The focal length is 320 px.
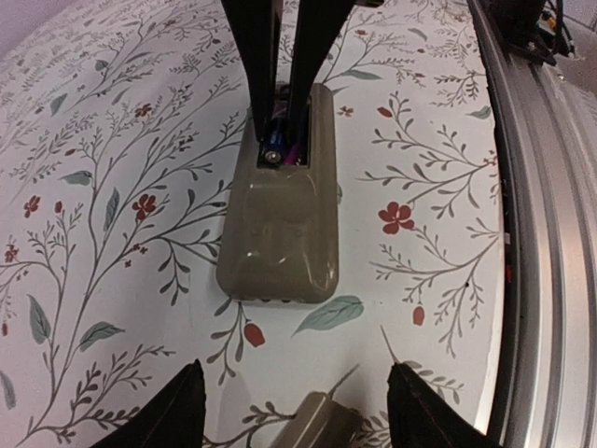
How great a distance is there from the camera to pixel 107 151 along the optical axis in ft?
0.601

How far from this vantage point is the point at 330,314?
12.8 centimetres

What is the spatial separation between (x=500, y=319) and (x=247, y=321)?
11.6 centimetres

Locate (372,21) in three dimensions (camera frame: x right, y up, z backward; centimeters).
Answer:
(7.6, 19.7, -26.7)

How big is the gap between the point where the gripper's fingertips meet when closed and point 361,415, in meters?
0.037

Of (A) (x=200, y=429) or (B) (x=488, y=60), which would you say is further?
(B) (x=488, y=60)

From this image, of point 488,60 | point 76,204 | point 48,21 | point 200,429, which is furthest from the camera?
point 48,21

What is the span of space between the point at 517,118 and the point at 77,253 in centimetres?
30.4

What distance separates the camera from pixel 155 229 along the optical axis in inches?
5.98

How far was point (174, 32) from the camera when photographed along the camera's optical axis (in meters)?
0.271

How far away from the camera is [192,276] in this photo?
5.44 inches

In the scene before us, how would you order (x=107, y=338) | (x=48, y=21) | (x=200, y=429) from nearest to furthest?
1. (x=200, y=429)
2. (x=107, y=338)
3. (x=48, y=21)

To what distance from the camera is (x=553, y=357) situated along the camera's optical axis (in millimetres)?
108

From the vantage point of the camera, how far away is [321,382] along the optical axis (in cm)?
11.4

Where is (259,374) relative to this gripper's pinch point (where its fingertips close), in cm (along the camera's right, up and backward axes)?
(-1.5, -1.0, -2.2)

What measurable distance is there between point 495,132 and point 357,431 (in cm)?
20.0

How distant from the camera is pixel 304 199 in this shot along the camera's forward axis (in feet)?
0.427

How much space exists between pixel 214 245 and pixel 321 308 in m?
0.058

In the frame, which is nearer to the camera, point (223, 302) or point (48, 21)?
point (223, 302)

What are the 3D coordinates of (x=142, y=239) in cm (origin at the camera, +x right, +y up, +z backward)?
(-7.8, -1.0, -14.9)

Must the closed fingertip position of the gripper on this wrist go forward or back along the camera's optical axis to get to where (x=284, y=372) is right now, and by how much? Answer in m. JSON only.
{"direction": "forward", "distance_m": 0.023}

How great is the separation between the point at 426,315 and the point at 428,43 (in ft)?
0.807

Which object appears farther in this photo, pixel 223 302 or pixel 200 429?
pixel 223 302

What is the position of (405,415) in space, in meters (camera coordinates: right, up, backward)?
(0.032, -0.057, -0.077)

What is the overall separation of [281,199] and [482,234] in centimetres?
10.4

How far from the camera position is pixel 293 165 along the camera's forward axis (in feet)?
0.456

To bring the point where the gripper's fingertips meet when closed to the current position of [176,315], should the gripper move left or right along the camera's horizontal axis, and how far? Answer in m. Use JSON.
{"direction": "left", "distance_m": 0.053}
